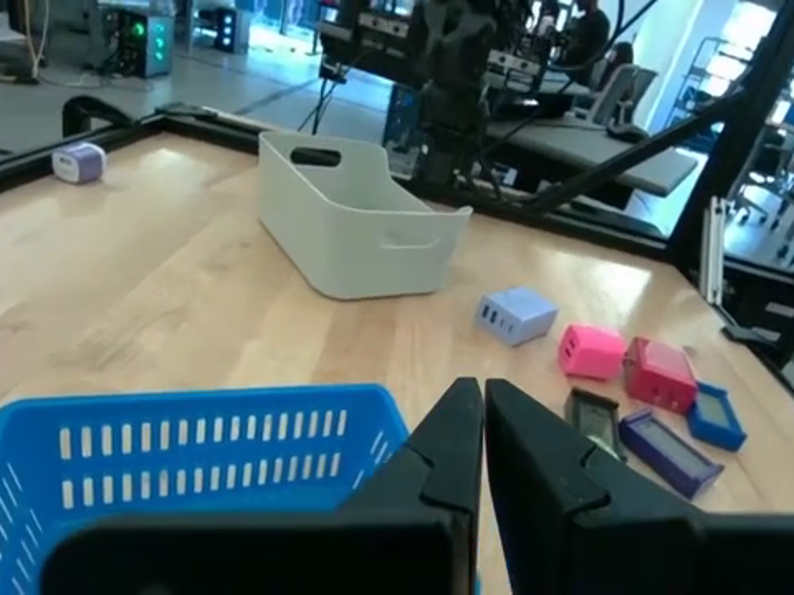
From the camera's view, the hand is located, with respect to the red block near (660,377), on the left.
Best lateral move for the gripper to line up with the pink block near (589,346): right.
